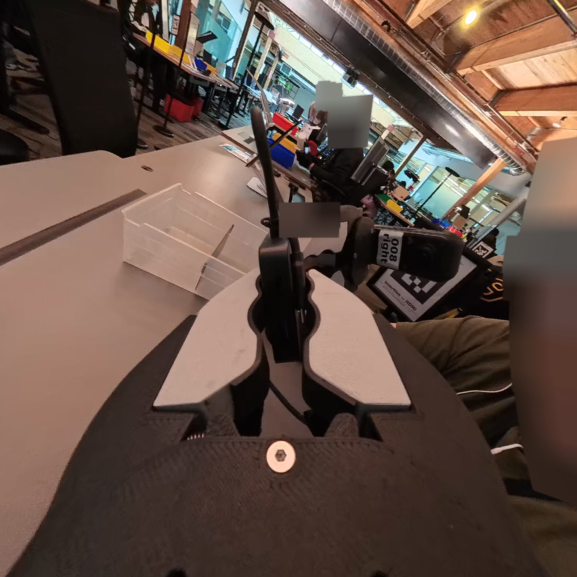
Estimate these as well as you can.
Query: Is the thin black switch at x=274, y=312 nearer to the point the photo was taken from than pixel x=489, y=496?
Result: no
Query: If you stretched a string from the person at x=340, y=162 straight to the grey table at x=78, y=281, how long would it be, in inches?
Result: ~79.6 inches
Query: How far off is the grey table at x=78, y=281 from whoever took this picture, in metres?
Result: ~0.364 metres
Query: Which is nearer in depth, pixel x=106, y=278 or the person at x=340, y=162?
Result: pixel x=106, y=278
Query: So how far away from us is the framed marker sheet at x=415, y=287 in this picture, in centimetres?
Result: ~83.7 centimetres
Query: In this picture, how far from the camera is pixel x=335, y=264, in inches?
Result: ~9.9 inches
